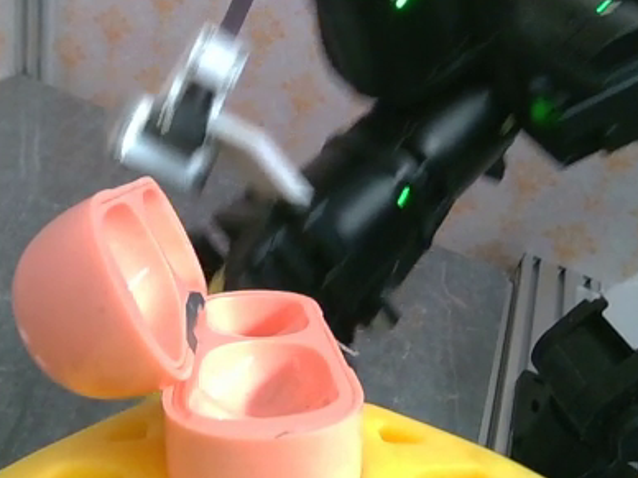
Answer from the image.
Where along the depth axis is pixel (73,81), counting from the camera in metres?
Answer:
~0.905 m.
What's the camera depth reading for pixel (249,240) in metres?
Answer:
~0.234 m.
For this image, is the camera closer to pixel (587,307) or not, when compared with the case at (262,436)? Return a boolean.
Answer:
False
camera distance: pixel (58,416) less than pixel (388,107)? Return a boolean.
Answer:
False
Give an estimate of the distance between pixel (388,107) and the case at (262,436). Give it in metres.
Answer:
~0.222 m.
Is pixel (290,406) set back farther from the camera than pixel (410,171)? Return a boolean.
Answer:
False
